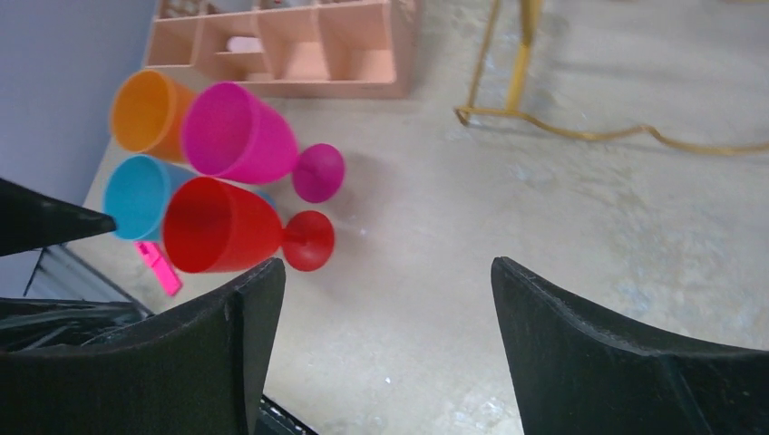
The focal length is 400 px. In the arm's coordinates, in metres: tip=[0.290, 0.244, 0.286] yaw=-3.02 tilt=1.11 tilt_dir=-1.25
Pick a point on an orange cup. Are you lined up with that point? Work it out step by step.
Orange cup: at (153, 100)
Where the gripper would land if lowered straight down: (487, 283)
Error right in the image ≈ -0.313 m
Error up in the image ≈ 0.187 m
Image right, in the arm's axes = (cos(yaw), sin(yaw)) = (cos(-3.02), sin(-3.02)) = (-0.993, -0.121)
Image up, in the arm's axes = (-sin(yaw), cos(yaw)) = (0.121, -0.993)
Move = error right * image right + error up * image up = -0.313 * (-0.993, -0.121) + 0.187 * (0.121, -0.993) = (0.333, -0.148) m
Goal = tip + move = (0.290, 0.244) + (0.333, -0.148) = (0.623, 0.096) m
Length of the move = sqrt(0.333^2 + (-0.148)^2) = 0.364 m
Lined up (within 0.02 m)? 0.364 >= 0.02, so no
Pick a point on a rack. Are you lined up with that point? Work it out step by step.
Rack: at (337, 52)
Where the gripper would land if lowered straight down: (487, 283)
Error right in the image ≈ -0.154 m
Error up in the image ≈ 0.267 m
Image right, in the arm's axes = (cos(yaw), sin(yaw)) = (cos(-3.02), sin(-3.02)) = (-0.993, -0.121)
Image up, in the arm's axes = (-sin(yaw), cos(yaw)) = (0.121, -0.993)
Move = error right * image right + error up * image up = -0.154 * (-0.993, -0.121) + 0.267 * (0.121, -0.993) = (0.185, -0.246) m
Goal = tip + move = (0.290, 0.244) + (0.185, -0.246) = (0.475, -0.002) m
Length of the move = sqrt(0.185^2 + (-0.246)^2) = 0.308 m
Lined up (within 0.02 m)? 0.308 >= 0.02, so no
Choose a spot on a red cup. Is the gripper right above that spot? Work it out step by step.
Red cup: at (207, 227)
Where the gripper would land if lowered straight down: (487, 283)
Error right in the image ≈ -0.244 m
Error up in the image ≈ 0.052 m
Image right, in the arm's axes = (cos(yaw), sin(yaw)) = (cos(-3.02), sin(-3.02)) = (-0.993, -0.121)
Image up, in the arm's axes = (-sin(yaw), cos(yaw)) = (0.121, -0.993)
Move = error right * image right + error up * image up = -0.244 * (-0.993, -0.121) + 0.052 * (0.121, -0.993) = (0.249, -0.022) m
Goal = tip + move = (0.290, 0.244) + (0.249, -0.022) = (0.539, 0.222) m
Length of the move = sqrt(0.249^2 + (-0.022)^2) = 0.250 m
Lined up (within 0.02 m)? 0.250 >= 0.02, so no
